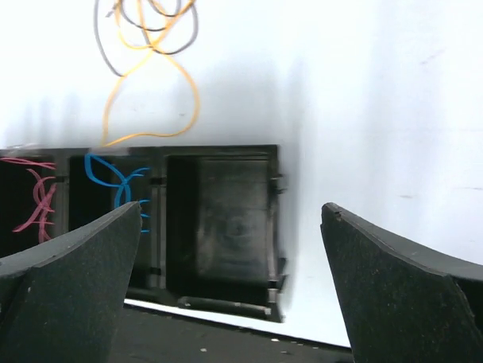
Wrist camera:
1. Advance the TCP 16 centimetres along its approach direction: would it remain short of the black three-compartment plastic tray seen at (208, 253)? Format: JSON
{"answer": false}
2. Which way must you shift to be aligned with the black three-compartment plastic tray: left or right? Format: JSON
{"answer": "left"}
